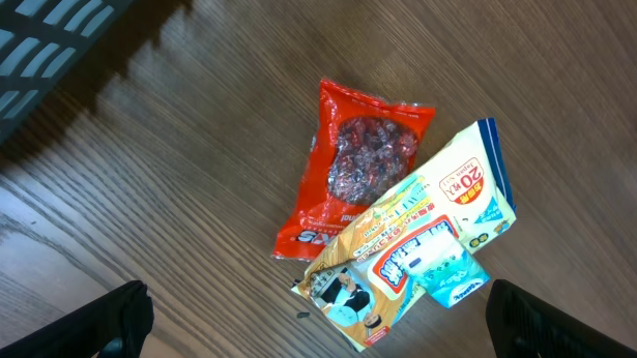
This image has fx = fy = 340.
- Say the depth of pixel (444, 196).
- 11.1 in.
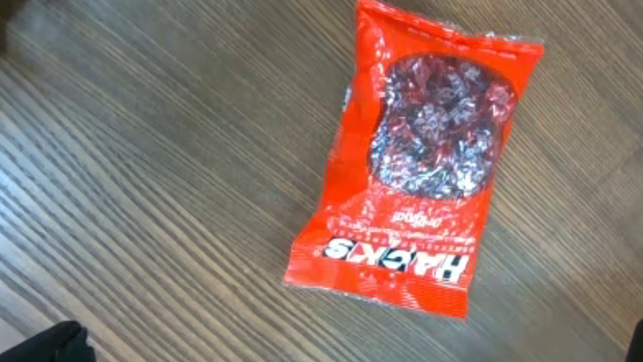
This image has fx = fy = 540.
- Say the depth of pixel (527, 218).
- 13.0 in.
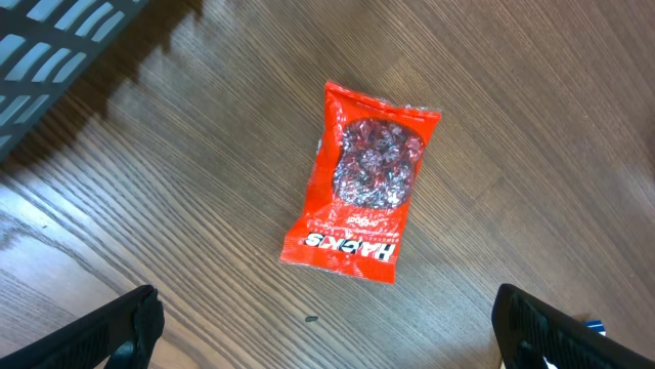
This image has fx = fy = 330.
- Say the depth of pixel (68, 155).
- 10.5 in.
